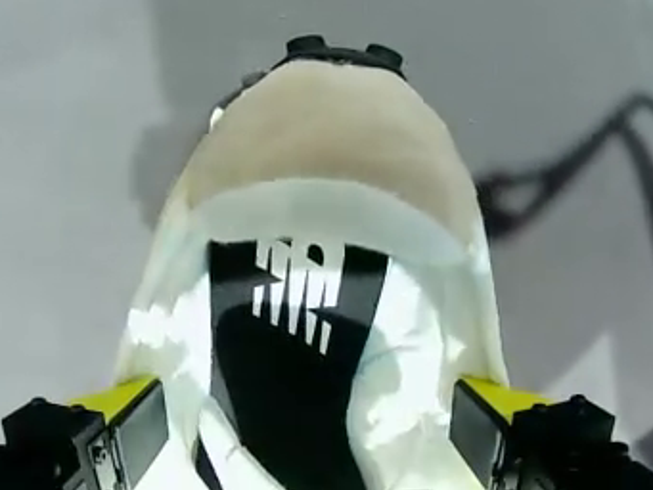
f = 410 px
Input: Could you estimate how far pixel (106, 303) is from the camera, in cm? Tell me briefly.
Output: Somewhere near 17.9 cm.
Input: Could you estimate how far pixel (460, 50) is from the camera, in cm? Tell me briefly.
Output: Somewhere near 15.6 cm.
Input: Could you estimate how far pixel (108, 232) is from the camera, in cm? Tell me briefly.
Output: Somewhere near 17.0 cm.
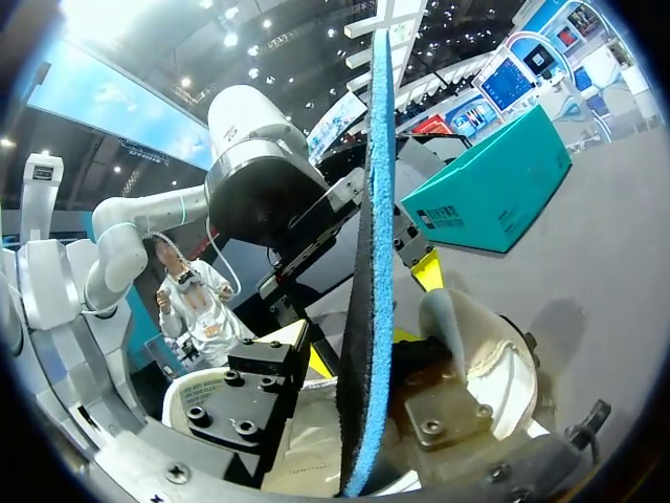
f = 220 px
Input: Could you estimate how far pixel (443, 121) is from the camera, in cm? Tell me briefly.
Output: Somewhere near 592.9 cm.
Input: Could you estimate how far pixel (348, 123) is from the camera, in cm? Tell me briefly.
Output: Somewhere near 633.6 cm.
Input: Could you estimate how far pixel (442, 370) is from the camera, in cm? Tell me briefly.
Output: Somewhere near 6.6 cm.
